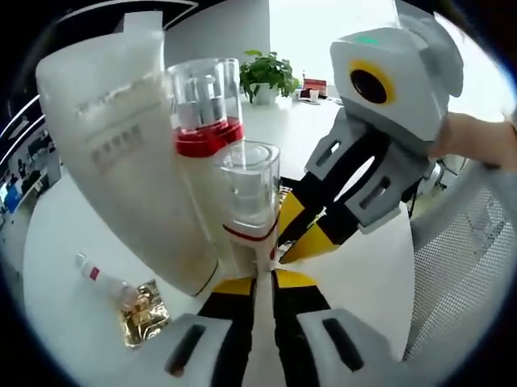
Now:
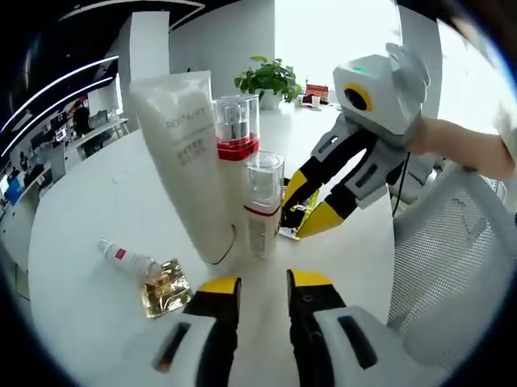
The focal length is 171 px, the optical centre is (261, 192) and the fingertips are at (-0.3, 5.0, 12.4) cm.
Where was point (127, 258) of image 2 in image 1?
[101, 280]
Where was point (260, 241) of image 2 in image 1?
[251, 270]
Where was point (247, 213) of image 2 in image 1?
[229, 235]
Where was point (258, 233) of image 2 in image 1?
[248, 261]
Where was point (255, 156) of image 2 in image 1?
[238, 150]
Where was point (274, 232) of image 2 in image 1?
[269, 260]
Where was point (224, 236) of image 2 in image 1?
[199, 265]
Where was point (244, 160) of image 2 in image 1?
[217, 156]
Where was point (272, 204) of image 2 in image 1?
[263, 223]
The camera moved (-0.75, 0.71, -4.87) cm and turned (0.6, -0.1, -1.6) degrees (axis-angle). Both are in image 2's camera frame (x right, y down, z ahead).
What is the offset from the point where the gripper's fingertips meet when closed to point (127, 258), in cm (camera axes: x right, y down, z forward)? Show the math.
In image 1: (101, 280)
Lens distortion: too large to triangulate
Estimated depth ~ 14.1 cm
Right of the camera ~ -15.7 cm
Down from the camera ~ 7.7 cm
Offset = (right, down, depth) - fingertips = (-15.7, 7.7, 14.1) - (-0.3, 5.0, 12.4) = (-15.4, 2.7, 1.7) cm
Is that point where the fingertips would close? no
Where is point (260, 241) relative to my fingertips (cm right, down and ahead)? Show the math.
In image 1: (251, 270)
Lens distortion: too large to triangulate
Estimated depth ~ 15.7 cm
Right of the camera = (x - centre x) * depth / focal length = (260 - 261) * 15.7 / 171 = -0.1 cm
Down from the camera = (y - centre y) * depth / focal length = (241 - 192) * 15.7 / 171 = 4.5 cm
Offset = (right, down, depth) - fingertips = (-0.1, 4.5, 15.7) - (-0.3, 5.0, 12.4) = (0.2, -0.5, 3.3) cm
Is that point where the fingertips would close? no
